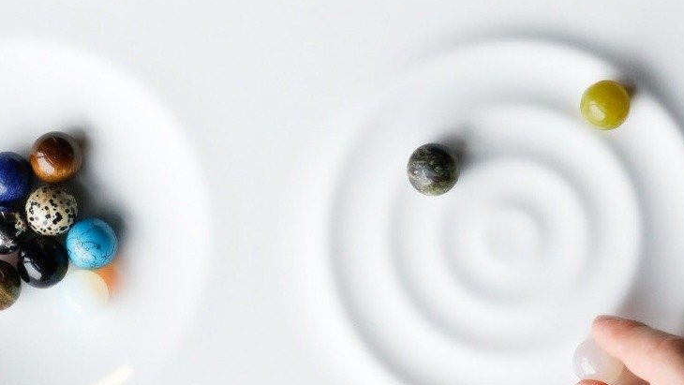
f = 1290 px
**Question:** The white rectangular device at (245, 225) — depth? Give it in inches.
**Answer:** Roughly 21.0 in

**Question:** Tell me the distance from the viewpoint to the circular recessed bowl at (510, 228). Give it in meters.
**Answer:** Roughly 0.534 m

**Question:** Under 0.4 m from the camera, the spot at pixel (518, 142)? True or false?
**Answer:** False

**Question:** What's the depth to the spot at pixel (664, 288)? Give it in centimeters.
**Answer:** Roughly 53.2 cm

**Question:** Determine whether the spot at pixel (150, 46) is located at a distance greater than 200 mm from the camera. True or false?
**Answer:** True

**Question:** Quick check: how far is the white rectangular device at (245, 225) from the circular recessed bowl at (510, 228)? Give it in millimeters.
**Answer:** Roughly 109 mm

